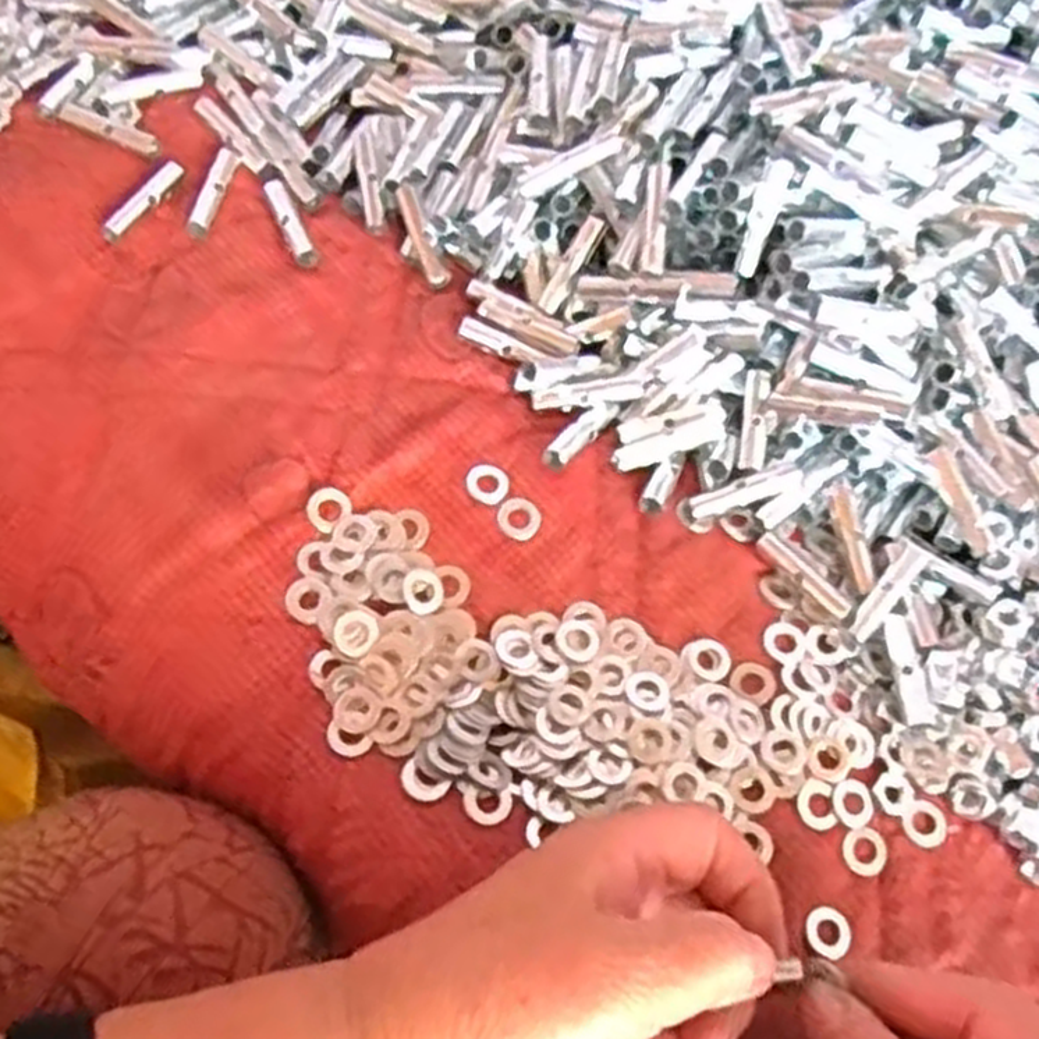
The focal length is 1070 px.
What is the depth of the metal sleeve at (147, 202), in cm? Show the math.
Edge pixels: (106, 237), (180, 165)
True size: about 4.3 cm
Apparent size = sqrt((180 - 106)^2 + (237 - 165)^2) = 103 px
Distance from the camera = focal length * true size / apparent size = 1070 * 4.3 / 103 = 44.7 cm
